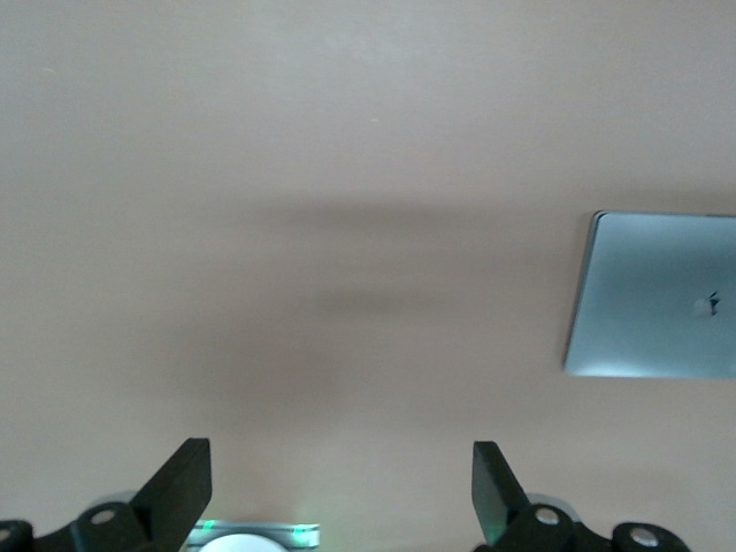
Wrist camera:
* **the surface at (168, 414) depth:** 22.8 inches
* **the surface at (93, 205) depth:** 19.1 inches
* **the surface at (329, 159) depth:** 18.6 inches
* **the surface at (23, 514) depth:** 25.0 inches
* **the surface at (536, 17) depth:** 16.9 inches
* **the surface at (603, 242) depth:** 19.9 inches
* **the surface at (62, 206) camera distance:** 19.1 inches
